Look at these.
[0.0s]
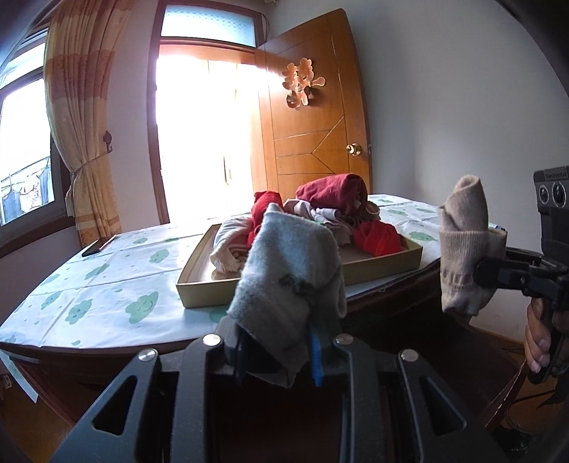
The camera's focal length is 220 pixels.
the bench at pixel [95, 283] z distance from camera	27.8cm
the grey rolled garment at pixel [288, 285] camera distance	9.3cm
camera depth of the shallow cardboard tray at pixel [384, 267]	23.4cm
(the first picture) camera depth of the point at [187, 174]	222.8cm
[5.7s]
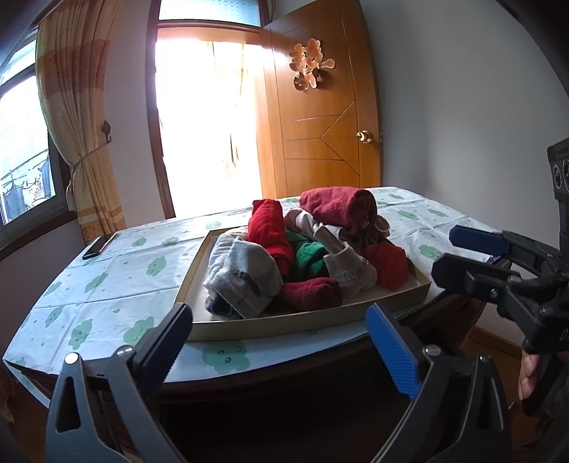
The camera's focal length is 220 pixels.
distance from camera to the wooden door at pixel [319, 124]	101.9cm
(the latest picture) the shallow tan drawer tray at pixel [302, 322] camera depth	20.6cm
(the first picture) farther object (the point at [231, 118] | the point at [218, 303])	the point at [231, 118]
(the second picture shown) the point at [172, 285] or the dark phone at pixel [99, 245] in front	the point at [172, 285]
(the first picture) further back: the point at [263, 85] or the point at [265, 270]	the point at [263, 85]
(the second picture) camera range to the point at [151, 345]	7.2cm
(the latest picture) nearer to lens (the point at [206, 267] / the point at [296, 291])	the point at [296, 291]
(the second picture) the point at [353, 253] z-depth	24.4cm
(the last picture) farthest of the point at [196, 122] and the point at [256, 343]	the point at [196, 122]
